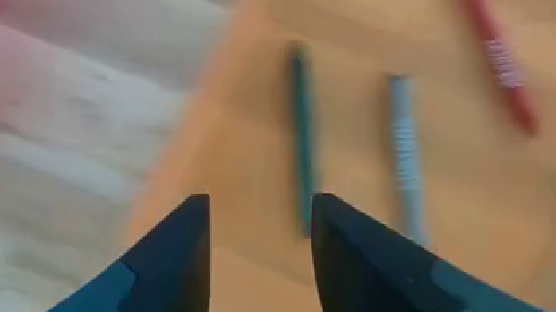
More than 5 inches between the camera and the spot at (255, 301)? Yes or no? yes
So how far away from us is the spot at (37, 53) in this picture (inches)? 9.0 inches
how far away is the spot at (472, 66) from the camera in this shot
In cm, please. 24.3 centimetres
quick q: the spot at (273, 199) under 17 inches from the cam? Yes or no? yes
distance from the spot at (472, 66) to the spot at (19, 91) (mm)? 208 millimetres
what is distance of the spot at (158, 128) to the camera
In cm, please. 23.5 centimetres
